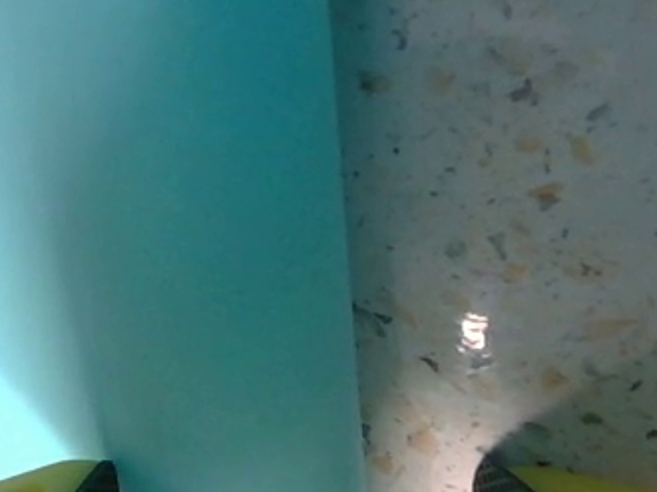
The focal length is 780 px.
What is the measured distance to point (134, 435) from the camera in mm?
92

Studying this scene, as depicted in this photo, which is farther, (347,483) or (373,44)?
(347,483)

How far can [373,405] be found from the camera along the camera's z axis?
95 mm

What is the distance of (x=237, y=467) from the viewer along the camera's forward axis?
0.297 feet

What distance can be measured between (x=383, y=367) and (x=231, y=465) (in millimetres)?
21

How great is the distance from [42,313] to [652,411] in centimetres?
6.9

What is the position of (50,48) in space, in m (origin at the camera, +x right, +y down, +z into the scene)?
(-0.027, -0.019, 0.075)

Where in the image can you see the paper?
[72, 122]

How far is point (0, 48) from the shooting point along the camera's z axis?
0.078m

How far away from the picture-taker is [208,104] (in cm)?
7.3

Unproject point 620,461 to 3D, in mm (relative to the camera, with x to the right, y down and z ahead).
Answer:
(31, 23, 86)

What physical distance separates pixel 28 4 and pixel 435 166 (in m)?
0.043

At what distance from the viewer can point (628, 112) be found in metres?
0.070

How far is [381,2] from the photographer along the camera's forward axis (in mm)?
74

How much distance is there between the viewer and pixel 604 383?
0.271 ft

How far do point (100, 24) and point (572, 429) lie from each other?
0.064 metres
